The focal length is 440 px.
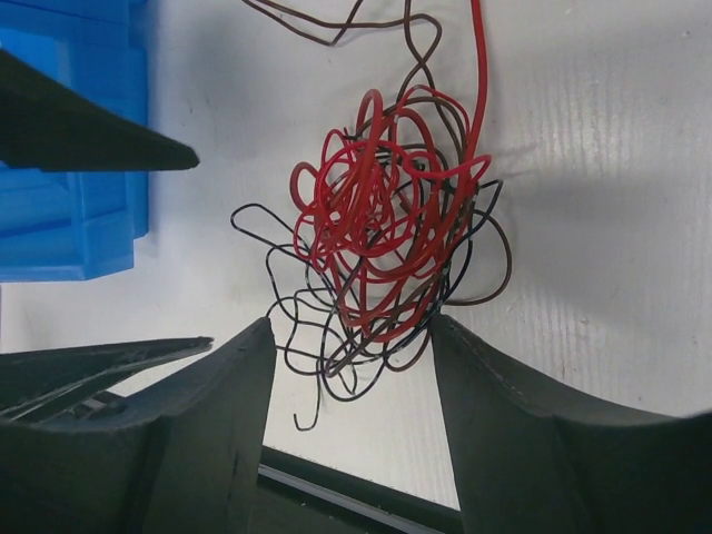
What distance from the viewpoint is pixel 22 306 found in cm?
52.3

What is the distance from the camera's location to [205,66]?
246 millimetres

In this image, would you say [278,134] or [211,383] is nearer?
[211,383]

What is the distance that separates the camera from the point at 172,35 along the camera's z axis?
0.833 feet

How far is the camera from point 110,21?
0.757ft

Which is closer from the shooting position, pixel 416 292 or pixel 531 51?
pixel 531 51

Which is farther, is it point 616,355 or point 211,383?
point 616,355

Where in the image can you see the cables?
(384, 223)

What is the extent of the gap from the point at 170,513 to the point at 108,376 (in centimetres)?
11.3

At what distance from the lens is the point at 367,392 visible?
24.1 centimetres

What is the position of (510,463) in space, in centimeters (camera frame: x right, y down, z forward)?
(2.7, 3.3, 7.5)

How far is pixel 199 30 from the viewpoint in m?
0.24

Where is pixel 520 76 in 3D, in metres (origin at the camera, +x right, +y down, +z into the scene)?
(0.060, -0.072, 0.158)

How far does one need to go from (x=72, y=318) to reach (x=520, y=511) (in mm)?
494

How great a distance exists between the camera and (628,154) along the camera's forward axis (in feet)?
0.48

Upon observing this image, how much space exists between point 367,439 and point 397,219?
134mm

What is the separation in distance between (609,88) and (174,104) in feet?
0.78

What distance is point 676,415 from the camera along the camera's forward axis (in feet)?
0.52
